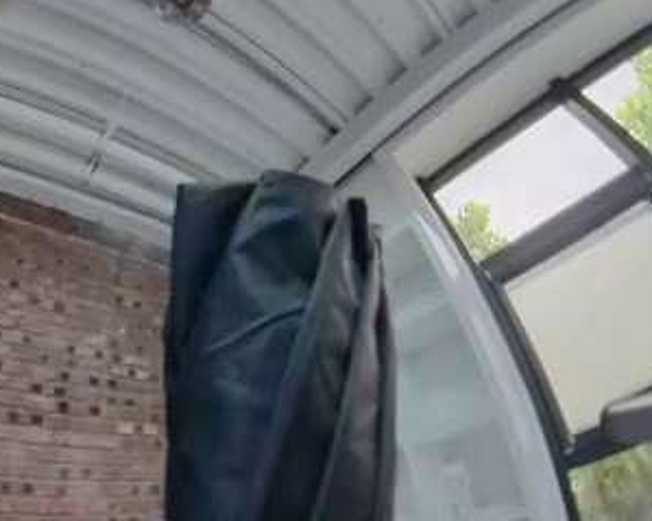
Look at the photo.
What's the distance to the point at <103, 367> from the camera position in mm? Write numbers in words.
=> Nine hundred ninety-two millimetres.
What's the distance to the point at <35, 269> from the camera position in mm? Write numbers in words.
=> One thousand five millimetres.
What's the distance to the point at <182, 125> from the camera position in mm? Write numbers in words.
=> One thousand five hundred sixty-nine millimetres.
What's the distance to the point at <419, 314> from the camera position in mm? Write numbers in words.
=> Nine hundred forty-two millimetres.
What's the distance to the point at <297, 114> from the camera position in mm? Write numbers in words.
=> One thousand seven hundred forty-one millimetres.
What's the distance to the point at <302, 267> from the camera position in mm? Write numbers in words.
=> Eighty-two millimetres.
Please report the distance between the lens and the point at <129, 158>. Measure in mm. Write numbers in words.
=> One thousand two hundred fifteen millimetres.
